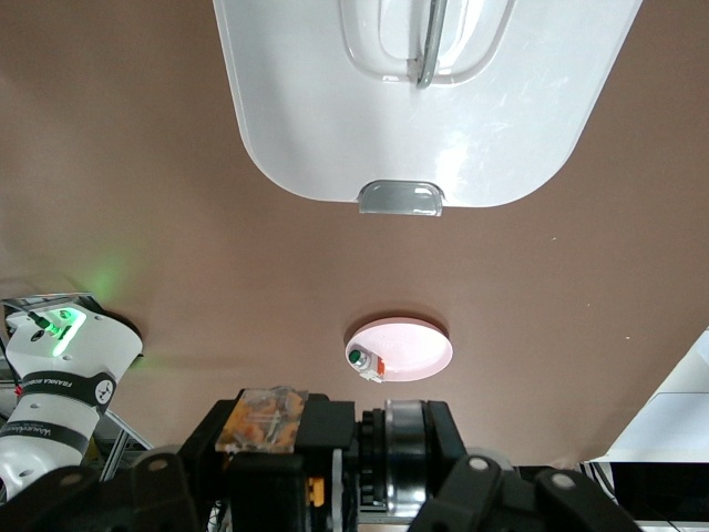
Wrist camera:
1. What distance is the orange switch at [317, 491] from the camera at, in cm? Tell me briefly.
Measured from the camera, the orange switch at [317, 491] is 11.8 centimetres away.
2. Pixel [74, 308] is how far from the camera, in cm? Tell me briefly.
Measured from the camera, pixel [74, 308] is 68.6 centimetres away.
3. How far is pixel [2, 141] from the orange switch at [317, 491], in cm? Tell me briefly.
The vector from pixel [2, 141] to the orange switch at [317, 491] has a length of 56.8 centimetres.
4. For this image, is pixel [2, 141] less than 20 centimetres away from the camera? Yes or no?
No
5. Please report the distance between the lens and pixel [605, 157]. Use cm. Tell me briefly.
Pixel [605, 157] appears at a camera distance of 46.6 centimetres.
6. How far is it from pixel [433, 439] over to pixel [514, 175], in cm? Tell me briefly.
Measured point to point, pixel [433, 439] and pixel [514, 175] are 23.4 centimetres apart.
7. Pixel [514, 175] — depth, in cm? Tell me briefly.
Seen from the camera, pixel [514, 175] lies at a depth of 31.1 centimetres.
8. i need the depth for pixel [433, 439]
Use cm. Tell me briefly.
Looking through the camera, pixel [433, 439] is about 13.2 centimetres away.
